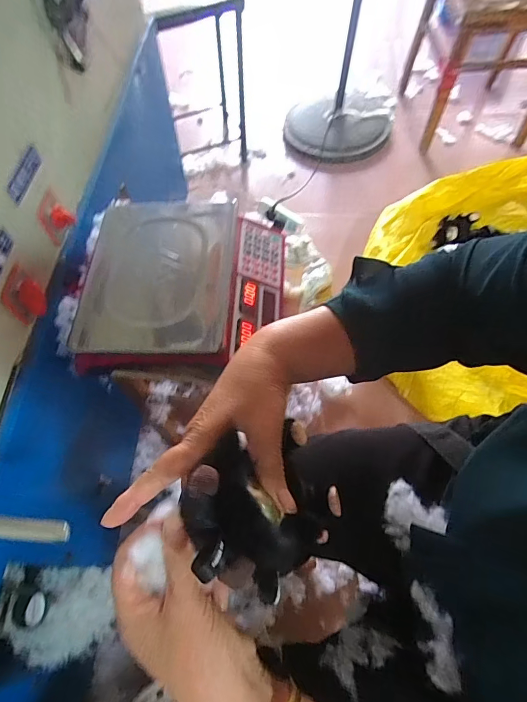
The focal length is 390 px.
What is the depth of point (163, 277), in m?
0.57
